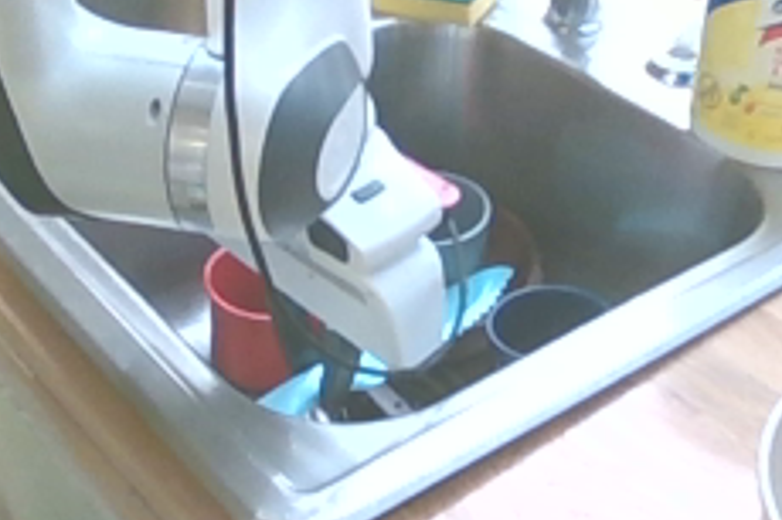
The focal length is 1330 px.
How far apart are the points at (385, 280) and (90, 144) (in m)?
0.18
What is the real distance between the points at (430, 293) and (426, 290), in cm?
0.4
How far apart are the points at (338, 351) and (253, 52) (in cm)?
27.3
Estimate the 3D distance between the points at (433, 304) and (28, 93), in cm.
25.3
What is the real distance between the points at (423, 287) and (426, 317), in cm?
2.1
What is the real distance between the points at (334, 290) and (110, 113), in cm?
20.1
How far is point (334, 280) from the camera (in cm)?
77.6
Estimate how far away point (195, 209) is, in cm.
62.2
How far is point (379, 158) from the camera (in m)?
0.75
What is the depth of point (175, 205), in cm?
62.8
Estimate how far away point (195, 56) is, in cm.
62.6
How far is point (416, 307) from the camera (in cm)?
74.4
